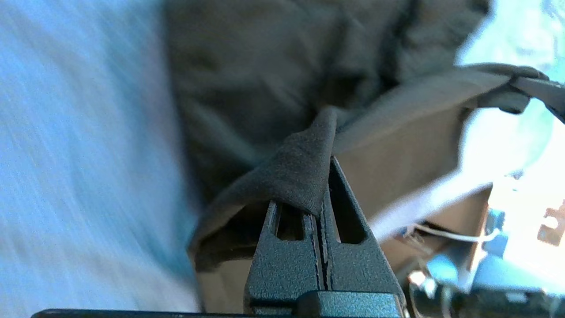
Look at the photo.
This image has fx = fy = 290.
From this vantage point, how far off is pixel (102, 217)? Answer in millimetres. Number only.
169
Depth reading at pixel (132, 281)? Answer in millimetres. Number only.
194
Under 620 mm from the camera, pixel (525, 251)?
Nope.
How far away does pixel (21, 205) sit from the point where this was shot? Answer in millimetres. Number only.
143
